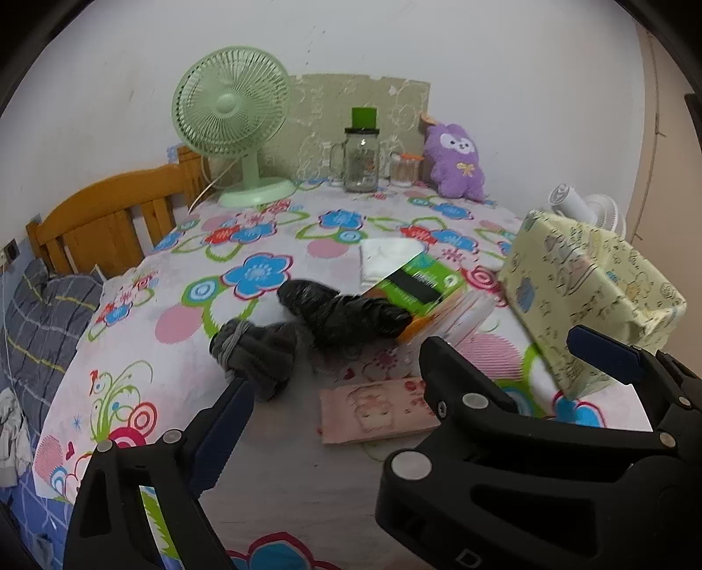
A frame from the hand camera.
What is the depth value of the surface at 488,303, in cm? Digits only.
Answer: 21.5
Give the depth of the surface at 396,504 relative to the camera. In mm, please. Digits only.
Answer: 43
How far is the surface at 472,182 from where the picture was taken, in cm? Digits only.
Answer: 52.1
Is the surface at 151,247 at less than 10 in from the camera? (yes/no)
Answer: No
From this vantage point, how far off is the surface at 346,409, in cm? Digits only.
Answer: 16.1
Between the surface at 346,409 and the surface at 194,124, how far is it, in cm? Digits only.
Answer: 48.9
